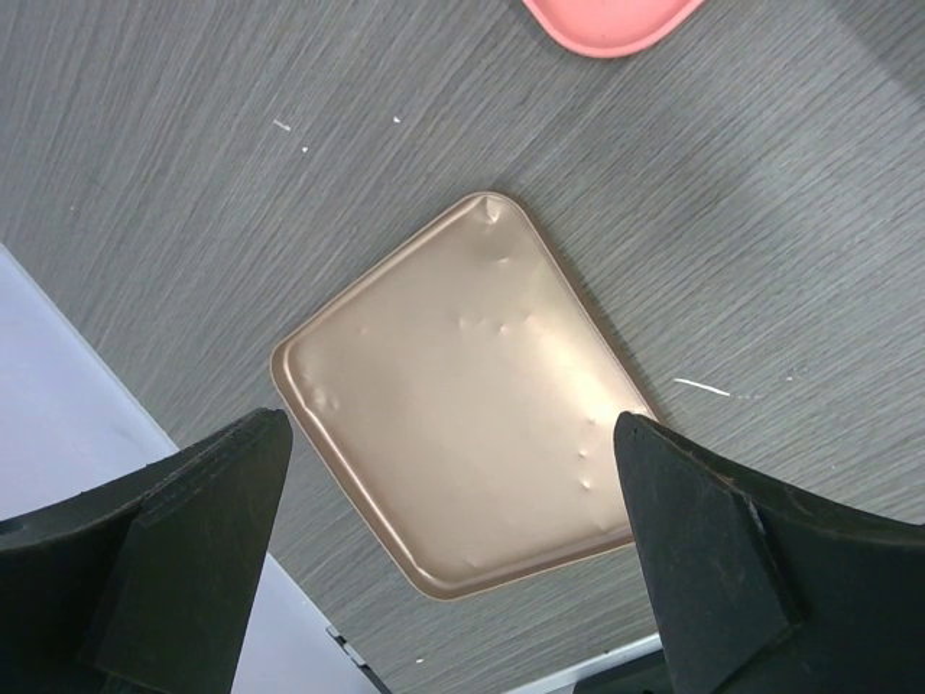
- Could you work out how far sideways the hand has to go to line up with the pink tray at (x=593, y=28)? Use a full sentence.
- Centering the tool tip on the pink tray at (x=593, y=28) calls for a sideways translation of 5.5 centimetres right.
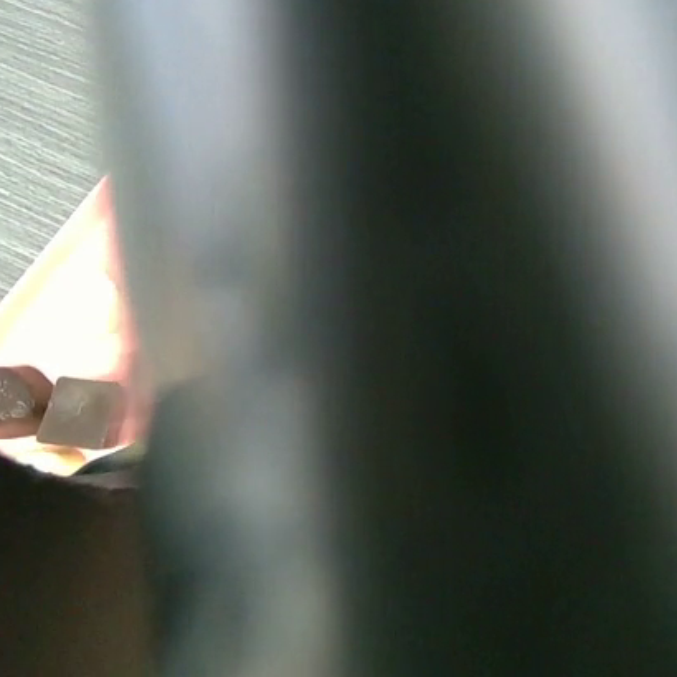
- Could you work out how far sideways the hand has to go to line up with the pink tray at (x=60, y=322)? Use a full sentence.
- Centering the tool tip on the pink tray at (x=60, y=322) calls for a sideways translation of 15.8 centimetres left.
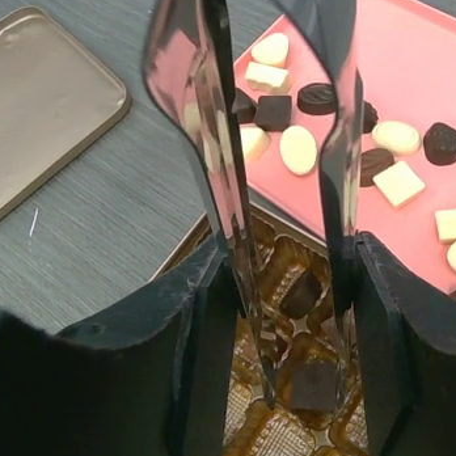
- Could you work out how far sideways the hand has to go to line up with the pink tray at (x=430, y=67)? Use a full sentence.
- Centering the tool tip on the pink tray at (x=430, y=67) calls for a sideways translation of 10.4 centimetres right.
